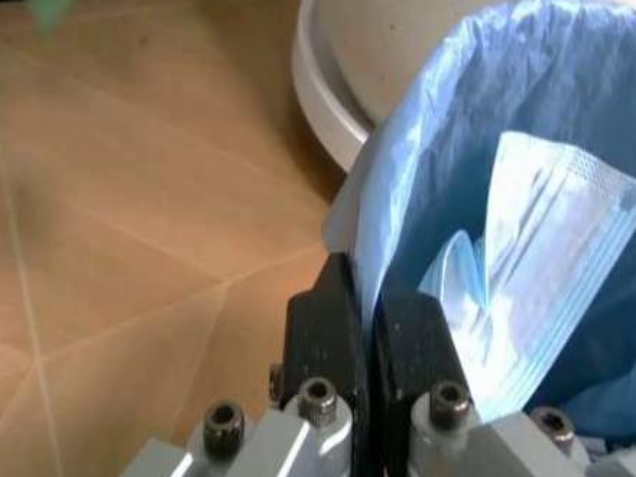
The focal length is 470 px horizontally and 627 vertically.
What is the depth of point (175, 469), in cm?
8.2
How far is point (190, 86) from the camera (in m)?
0.663
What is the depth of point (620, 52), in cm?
17.8
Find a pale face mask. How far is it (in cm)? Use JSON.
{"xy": [515, 292], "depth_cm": 21.7}
